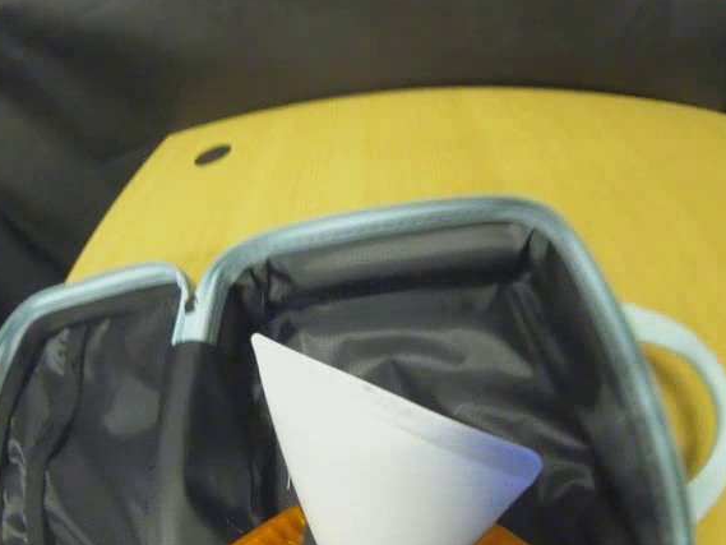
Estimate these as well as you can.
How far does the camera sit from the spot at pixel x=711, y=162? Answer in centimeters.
39.5 cm

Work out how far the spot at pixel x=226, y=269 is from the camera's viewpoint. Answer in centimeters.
25.5 cm

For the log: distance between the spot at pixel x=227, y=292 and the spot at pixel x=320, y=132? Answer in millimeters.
369 mm

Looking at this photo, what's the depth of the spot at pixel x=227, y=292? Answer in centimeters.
25.2 cm

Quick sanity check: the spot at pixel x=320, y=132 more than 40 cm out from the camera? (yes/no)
Yes

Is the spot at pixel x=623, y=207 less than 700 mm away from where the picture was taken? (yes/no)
Yes

